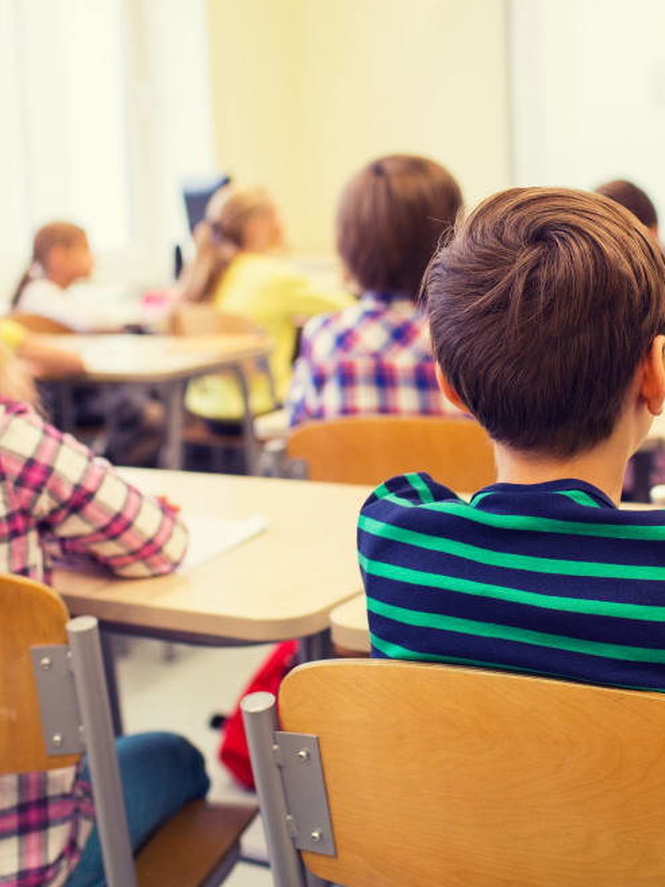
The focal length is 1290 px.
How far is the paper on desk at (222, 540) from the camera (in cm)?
173.5
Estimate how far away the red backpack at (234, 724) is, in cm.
243.0
